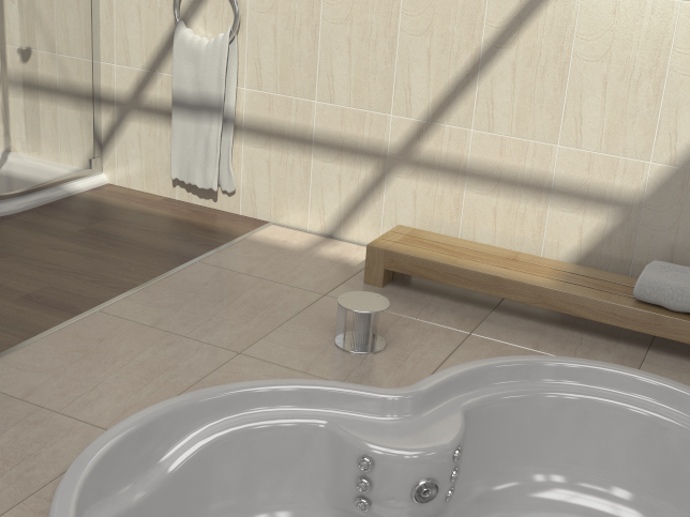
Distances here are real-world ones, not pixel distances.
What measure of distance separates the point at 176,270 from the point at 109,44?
1153mm

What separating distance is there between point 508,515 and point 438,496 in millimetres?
367

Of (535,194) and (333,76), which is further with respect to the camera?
(333,76)

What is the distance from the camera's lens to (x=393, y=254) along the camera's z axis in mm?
3098

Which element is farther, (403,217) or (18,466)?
(403,217)

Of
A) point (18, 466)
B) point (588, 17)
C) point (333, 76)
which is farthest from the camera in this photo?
point (333, 76)

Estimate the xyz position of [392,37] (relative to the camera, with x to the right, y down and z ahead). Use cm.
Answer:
(16, -76, 325)

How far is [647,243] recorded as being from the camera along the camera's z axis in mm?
3049

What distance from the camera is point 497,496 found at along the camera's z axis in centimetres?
270

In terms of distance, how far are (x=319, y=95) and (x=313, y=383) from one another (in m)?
1.34

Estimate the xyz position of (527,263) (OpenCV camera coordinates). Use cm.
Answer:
(60, 2, 307)

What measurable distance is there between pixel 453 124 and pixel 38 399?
164 cm

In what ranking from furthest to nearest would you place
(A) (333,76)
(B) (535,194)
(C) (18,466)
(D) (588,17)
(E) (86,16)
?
(E) (86,16)
(A) (333,76)
(B) (535,194)
(D) (588,17)
(C) (18,466)

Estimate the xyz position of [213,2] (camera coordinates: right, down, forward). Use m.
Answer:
(-0.48, -0.95, 3.53)

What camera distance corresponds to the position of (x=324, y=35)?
3.37m

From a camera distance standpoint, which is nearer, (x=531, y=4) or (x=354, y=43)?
(x=531, y=4)

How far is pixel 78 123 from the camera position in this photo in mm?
3821

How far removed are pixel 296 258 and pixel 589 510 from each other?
1.31 meters

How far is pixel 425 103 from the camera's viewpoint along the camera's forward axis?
10.7 feet

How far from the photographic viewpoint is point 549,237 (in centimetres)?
320

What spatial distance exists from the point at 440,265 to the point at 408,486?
88 centimetres

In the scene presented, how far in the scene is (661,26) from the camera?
112 inches

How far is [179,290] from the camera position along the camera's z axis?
3022 mm
